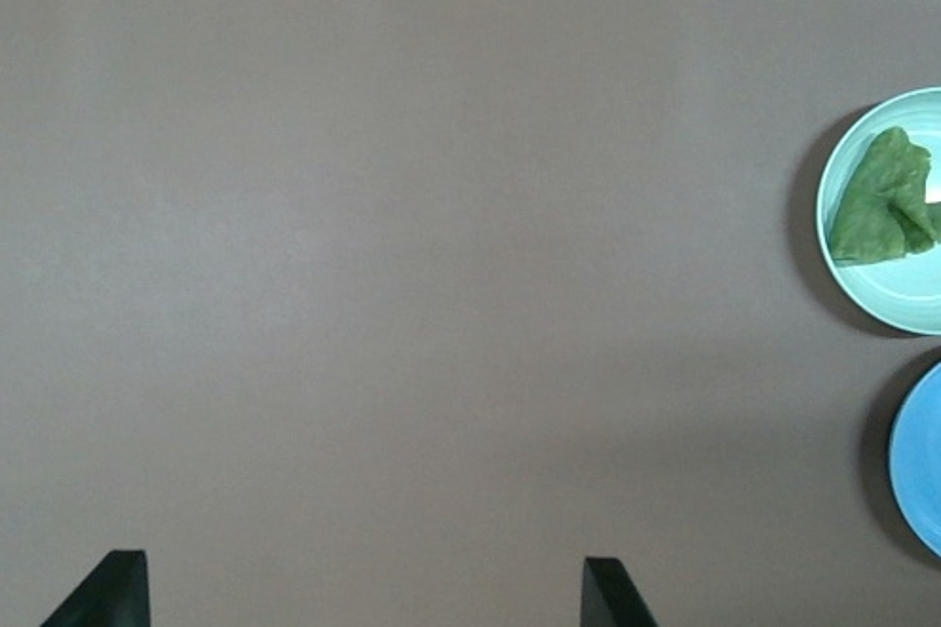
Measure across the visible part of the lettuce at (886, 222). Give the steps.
Actual size ≈ 9.0 cm
Edges: (846, 265), (927, 179)
Apparent size = sqrt((927 - 846)^2 + (265 - 179)^2) = 118 px
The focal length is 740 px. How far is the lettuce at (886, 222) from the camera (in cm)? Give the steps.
Depth = focal length * actual size / apparent size = 740 * 9.0 / 118 = 56.4 cm
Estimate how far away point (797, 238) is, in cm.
61.6
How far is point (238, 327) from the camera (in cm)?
63.3
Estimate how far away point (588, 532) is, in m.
0.625
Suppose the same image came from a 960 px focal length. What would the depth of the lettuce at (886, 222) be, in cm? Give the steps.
Depth = focal length * actual size / apparent size = 960 * 9.0 / 118 = 73.2 cm
